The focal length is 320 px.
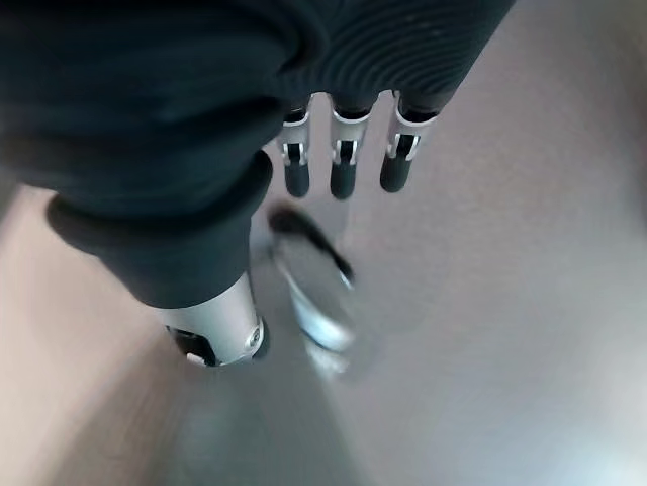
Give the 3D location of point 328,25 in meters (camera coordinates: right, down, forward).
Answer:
(0.004, -0.045, 0.062)

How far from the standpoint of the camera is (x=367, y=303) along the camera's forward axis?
0.611 m

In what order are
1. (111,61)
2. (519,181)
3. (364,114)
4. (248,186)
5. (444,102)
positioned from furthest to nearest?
1. (519,181)
2. (364,114)
3. (444,102)
4. (248,186)
5. (111,61)

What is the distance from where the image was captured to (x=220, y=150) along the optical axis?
0.208 feet

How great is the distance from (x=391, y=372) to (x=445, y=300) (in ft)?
0.558

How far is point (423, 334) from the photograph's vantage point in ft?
1.993

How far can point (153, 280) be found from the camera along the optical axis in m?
0.084

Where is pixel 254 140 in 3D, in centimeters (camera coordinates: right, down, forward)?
(-1.2, -2.5, 6.8)

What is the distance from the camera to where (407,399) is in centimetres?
60.6

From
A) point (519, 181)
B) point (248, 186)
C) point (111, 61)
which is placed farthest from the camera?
point (519, 181)

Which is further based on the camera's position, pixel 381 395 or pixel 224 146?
pixel 381 395

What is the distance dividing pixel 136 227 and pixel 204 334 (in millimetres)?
56

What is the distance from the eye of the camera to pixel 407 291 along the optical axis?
1.999 ft

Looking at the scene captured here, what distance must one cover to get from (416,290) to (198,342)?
54.9 centimetres

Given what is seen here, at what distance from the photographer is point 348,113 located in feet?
0.514

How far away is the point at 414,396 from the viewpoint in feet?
1.990

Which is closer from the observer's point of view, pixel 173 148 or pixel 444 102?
pixel 173 148

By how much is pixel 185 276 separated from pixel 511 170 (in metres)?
0.684

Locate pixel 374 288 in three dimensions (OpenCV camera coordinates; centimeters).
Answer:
(12.6, 5.7, 61.1)

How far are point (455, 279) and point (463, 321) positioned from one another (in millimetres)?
80

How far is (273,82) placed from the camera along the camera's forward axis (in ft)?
0.220

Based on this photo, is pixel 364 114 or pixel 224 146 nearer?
pixel 224 146

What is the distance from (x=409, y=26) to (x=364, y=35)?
10 mm
